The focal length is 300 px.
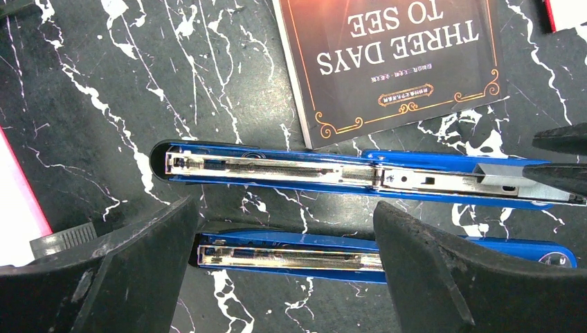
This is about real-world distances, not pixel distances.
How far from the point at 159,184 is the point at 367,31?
17.2 centimetres

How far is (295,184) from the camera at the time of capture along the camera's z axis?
0.629 feet

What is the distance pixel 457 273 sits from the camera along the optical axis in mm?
75

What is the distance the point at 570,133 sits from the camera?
14.2 cm

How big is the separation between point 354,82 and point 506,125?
12.1cm

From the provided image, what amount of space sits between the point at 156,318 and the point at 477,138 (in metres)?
0.228

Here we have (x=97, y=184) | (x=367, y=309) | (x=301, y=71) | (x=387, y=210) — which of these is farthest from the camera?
(x=367, y=309)

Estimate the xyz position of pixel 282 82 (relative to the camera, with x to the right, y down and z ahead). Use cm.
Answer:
(-0.4, -5.9, 20.4)

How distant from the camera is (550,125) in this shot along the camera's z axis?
0.712ft

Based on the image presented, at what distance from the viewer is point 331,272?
199mm

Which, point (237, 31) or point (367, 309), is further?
point (367, 309)

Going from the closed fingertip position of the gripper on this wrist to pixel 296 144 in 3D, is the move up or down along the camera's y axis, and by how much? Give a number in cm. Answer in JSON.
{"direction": "up", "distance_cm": 3.5}

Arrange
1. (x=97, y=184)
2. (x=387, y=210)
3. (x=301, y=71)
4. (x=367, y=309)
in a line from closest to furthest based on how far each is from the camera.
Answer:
(x=387, y=210) → (x=301, y=71) → (x=97, y=184) → (x=367, y=309)

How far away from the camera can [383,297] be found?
22.9cm

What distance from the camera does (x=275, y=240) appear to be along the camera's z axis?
0.639ft

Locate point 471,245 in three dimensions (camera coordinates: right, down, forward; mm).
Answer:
(54, 23, 88)

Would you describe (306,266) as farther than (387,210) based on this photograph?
Yes

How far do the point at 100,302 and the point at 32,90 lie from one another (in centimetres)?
19.3

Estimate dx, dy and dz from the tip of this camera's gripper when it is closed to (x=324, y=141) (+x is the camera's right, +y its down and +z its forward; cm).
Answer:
(2.5, -3.5, 3.9)

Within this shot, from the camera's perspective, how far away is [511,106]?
0.701 ft

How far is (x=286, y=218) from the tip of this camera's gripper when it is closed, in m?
0.070

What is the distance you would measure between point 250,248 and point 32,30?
0.198m

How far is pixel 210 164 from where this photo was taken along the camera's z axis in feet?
0.624

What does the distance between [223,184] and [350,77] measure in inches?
4.40

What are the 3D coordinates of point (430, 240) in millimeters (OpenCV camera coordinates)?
(44, 22, 92)

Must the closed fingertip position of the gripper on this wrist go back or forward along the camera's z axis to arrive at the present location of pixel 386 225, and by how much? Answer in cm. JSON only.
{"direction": "back", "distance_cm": 2.1}
